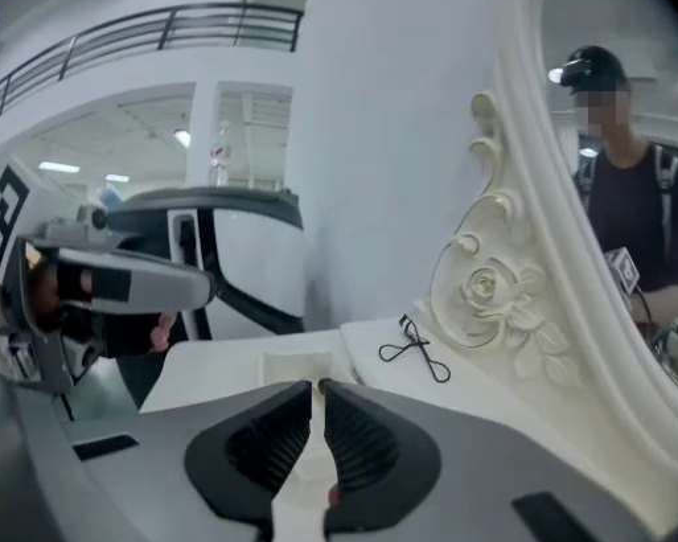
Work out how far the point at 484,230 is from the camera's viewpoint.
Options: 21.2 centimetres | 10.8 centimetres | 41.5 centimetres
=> 21.2 centimetres
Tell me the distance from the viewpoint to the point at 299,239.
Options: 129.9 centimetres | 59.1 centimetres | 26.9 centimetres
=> 59.1 centimetres
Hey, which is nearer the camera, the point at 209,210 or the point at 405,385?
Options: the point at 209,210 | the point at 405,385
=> the point at 405,385
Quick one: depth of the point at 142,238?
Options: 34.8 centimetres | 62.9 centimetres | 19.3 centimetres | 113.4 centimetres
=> 34.8 centimetres
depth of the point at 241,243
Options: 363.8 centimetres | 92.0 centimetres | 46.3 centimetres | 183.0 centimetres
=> 46.3 centimetres
